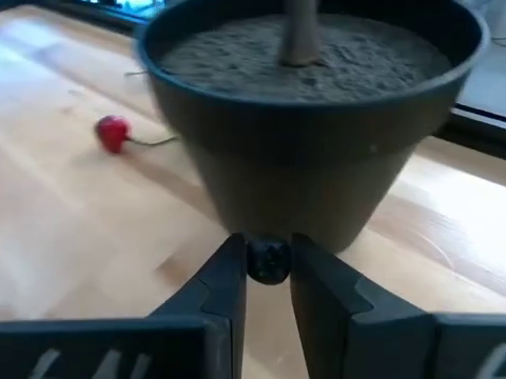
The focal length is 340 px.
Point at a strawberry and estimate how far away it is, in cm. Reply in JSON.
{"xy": [111, 127], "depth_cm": 23.0}
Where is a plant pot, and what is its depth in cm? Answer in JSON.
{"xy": [300, 162], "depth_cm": 10.1}
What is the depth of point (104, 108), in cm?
29.0
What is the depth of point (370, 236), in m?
0.18
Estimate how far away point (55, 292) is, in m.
0.17
